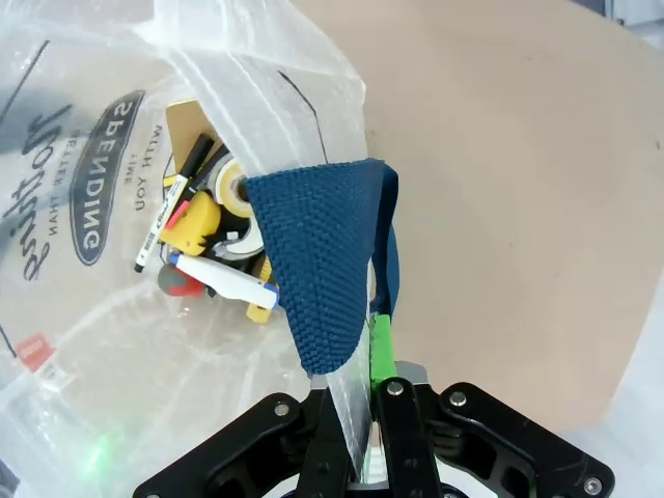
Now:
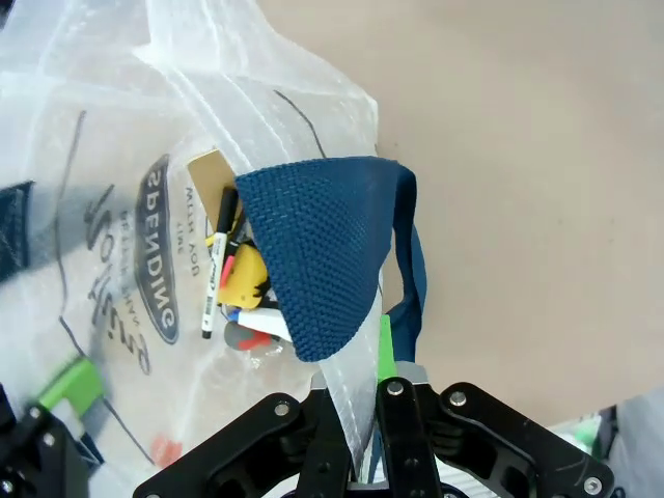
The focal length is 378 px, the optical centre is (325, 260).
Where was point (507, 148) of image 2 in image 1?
[487, 158]
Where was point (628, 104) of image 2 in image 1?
[613, 150]
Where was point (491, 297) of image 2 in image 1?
[437, 294]
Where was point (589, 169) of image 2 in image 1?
[560, 199]
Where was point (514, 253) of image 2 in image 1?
[469, 257]
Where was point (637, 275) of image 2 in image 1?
[583, 311]
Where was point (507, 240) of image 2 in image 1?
[466, 243]
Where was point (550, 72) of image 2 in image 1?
[546, 100]
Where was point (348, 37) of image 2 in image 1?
[365, 17]
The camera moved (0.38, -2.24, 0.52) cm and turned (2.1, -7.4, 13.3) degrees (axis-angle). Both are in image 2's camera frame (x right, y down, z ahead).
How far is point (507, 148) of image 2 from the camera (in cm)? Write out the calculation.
In image 1: (487, 158)
Lens distortion: too large to triangulate
Estimated depth ≈ 33.0 cm
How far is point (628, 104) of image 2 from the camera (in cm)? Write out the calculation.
In image 1: (613, 150)
Lens distortion: too large to triangulate
Estimated depth ≈ 29.8 cm
